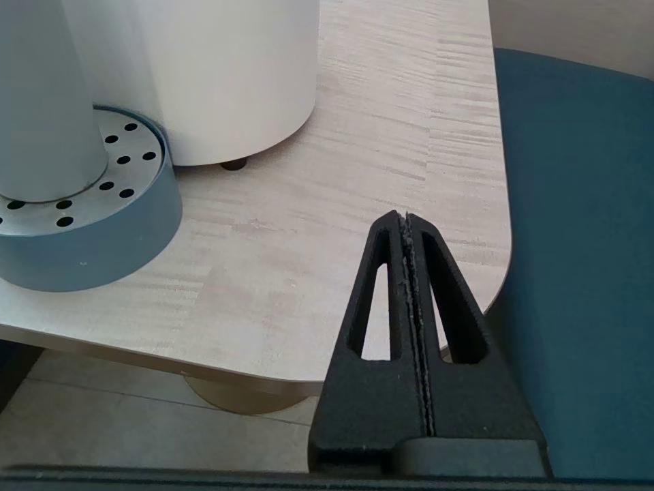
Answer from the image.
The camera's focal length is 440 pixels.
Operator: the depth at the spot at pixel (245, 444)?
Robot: 96.1 cm
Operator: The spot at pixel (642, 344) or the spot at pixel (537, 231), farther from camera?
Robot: The spot at pixel (537, 231)
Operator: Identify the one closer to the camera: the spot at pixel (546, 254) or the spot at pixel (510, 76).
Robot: The spot at pixel (546, 254)
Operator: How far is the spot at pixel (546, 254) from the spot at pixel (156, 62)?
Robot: 62.5 cm
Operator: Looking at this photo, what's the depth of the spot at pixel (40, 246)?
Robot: 23.9 cm
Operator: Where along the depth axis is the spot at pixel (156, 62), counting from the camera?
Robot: 27.2 cm
